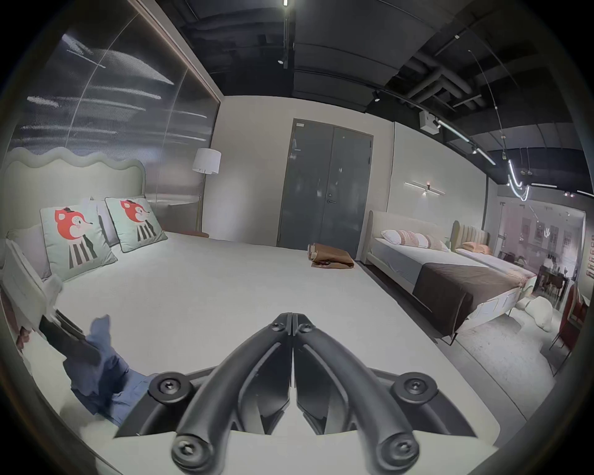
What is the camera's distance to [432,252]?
2164 mm

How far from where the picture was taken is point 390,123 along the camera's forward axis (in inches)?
101.98

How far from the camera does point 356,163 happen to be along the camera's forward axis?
275.8cm

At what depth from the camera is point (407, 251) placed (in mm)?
1993

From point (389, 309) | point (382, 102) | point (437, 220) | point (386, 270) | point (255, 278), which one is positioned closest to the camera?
point (389, 309)

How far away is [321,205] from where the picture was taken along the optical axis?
114.03 inches

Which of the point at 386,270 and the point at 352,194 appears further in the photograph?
the point at 352,194

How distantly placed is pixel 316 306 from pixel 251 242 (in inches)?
98.45

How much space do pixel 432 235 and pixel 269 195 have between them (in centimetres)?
314.6

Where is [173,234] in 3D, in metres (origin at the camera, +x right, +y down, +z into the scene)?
(-1.033, -0.031, 1.239)

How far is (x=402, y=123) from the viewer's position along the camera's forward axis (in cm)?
260.2

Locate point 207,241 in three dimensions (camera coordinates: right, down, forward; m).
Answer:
(-0.678, 0.026, 1.223)

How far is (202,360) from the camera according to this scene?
0.299 metres

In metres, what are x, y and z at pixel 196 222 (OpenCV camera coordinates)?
(-1.662, -0.266, 2.605)

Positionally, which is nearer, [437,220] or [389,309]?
[389,309]

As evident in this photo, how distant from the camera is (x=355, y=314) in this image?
23.19 inches

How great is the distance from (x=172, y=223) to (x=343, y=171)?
275.1 cm

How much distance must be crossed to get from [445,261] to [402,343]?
189.1 cm

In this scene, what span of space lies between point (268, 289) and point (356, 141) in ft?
9.794

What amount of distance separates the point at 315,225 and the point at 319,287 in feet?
7.360

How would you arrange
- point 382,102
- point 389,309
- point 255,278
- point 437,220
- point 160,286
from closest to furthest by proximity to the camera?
point 160,286 → point 389,309 → point 255,278 → point 382,102 → point 437,220

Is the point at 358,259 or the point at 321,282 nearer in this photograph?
the point at 321,282

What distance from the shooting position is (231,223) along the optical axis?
112.64 inches
